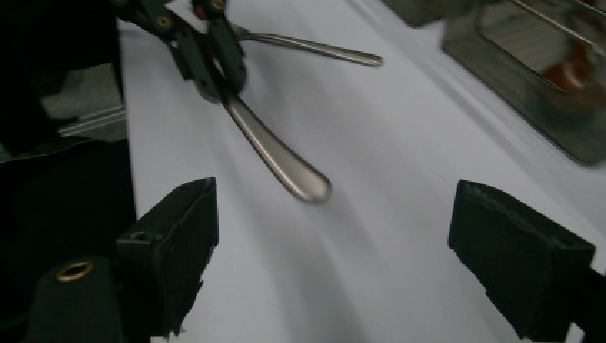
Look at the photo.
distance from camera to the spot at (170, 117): 24.6 cm
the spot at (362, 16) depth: 30.4 cm
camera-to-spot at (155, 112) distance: 25.1 cm
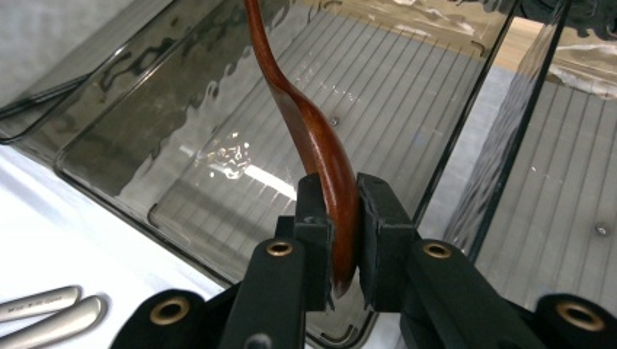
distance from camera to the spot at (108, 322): 18.1 cm
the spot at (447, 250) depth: 6.8 cm
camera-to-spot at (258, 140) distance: 23.0 cm
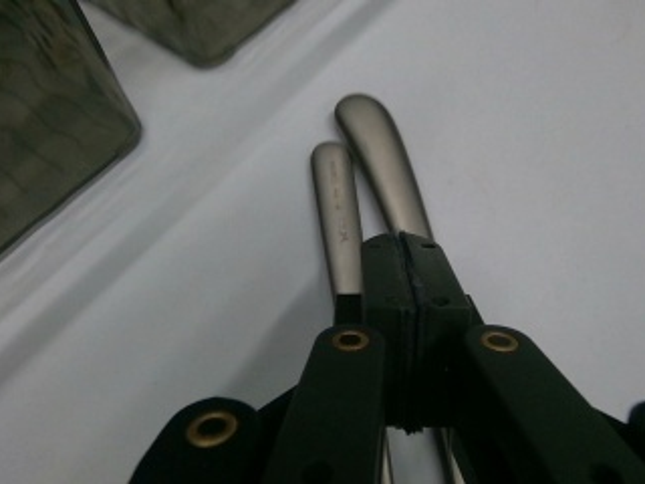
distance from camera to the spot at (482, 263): 12.8 cm
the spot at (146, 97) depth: 16.2 cm
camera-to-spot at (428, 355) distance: 7.4 cm
